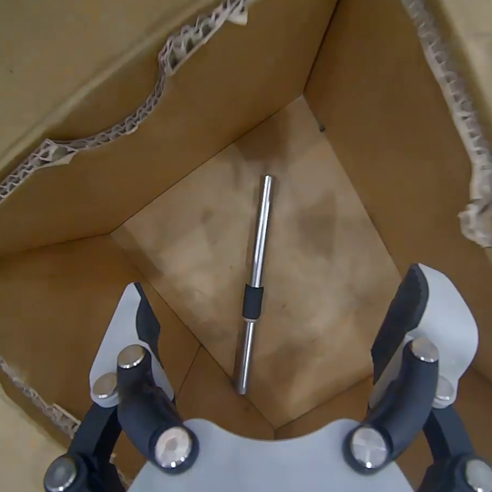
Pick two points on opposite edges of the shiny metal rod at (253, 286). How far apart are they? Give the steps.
Real size: about 22.5 cm
Edge pixels: (242, 394), (266, 175)
Size in the image = sqrt((266 - 242)^2 + (394 - 175)^2) = 220 px
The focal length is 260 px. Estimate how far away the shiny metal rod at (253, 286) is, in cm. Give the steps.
Depth = focal length * real size / size in the image = 260 * 22.5 / 220 = 26.6 cm
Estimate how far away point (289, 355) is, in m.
0.292
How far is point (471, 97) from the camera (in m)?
0.093
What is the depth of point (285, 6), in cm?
9.7
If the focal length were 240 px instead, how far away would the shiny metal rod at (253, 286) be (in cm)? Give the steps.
Depth = focal length * real size / size in the image = 240 * 22.5 / 220 = 24.5 cm
